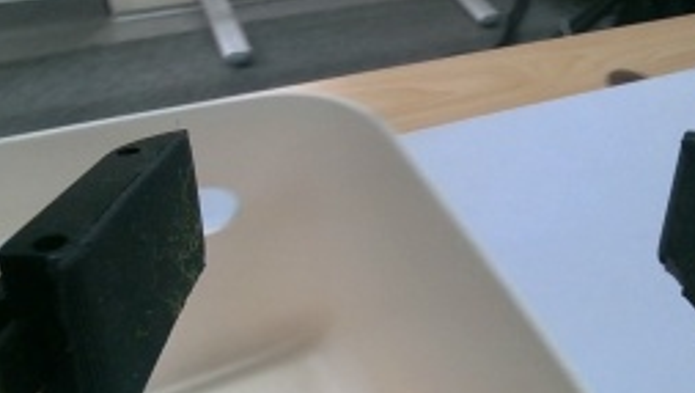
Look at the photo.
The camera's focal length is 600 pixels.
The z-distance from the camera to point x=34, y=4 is 164.9 centimetres.
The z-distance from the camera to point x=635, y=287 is 34.4 centimetres.
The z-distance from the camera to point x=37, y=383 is 7.4 centimetres.
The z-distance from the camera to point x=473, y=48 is 179.6 centimetres.
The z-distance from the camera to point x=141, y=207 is 8.5 centimetres.
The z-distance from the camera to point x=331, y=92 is 49.1 centimetres.
